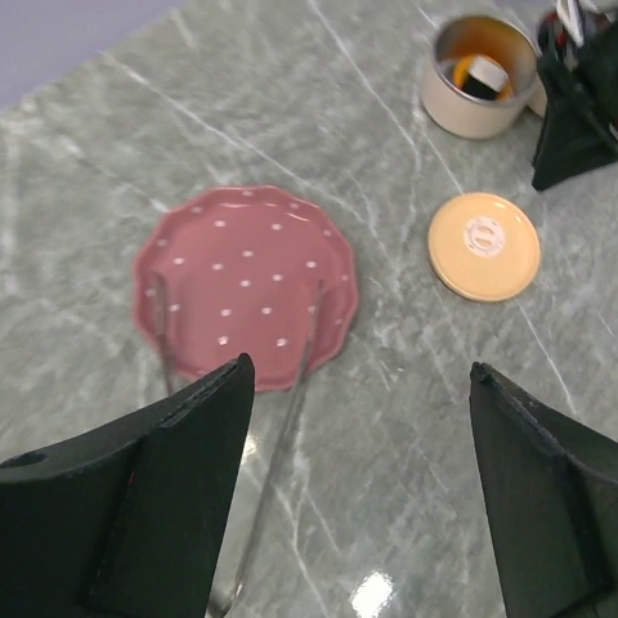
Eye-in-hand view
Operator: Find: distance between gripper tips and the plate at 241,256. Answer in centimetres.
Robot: 34.5
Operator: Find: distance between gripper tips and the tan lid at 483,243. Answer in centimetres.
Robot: 38.3
